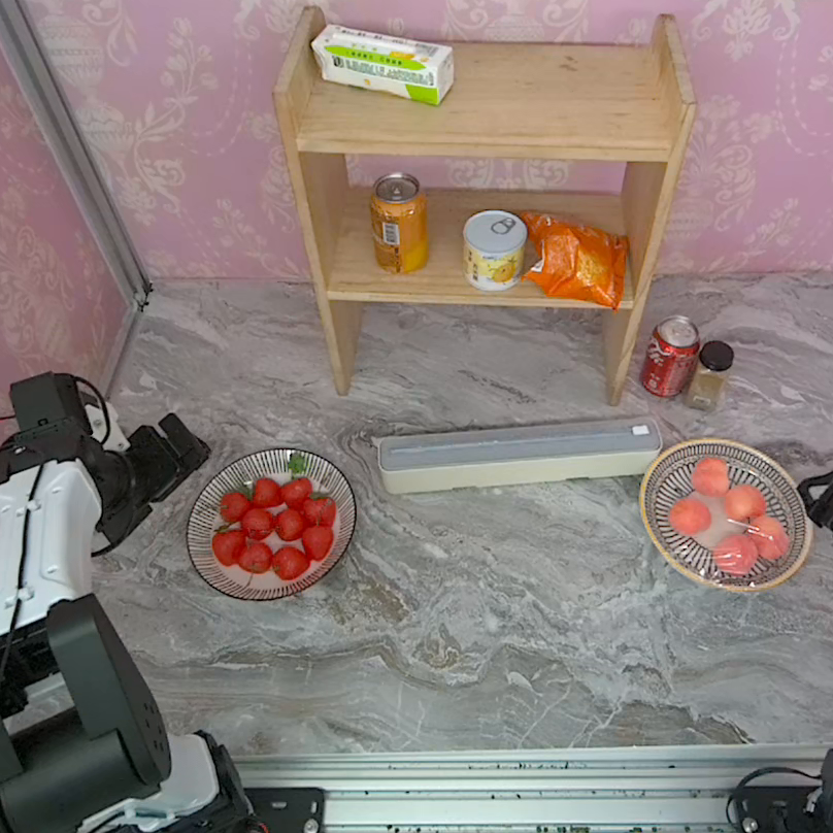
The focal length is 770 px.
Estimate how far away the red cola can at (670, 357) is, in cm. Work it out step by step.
Edges: (657, 397), (684, 317)
True size ≈ 12.2 cm
Apparent size = √((684 - 657)² + (397 - 317)²) = 84 px
Distance = focal length · true size / apparent size = 770 · 12.2 / 84 = 111.8 cm
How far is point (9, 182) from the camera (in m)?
0.939
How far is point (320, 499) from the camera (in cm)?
94.6
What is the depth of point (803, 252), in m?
1.229
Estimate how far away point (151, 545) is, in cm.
94.9
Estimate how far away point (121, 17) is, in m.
0.930
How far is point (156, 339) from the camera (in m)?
1.166
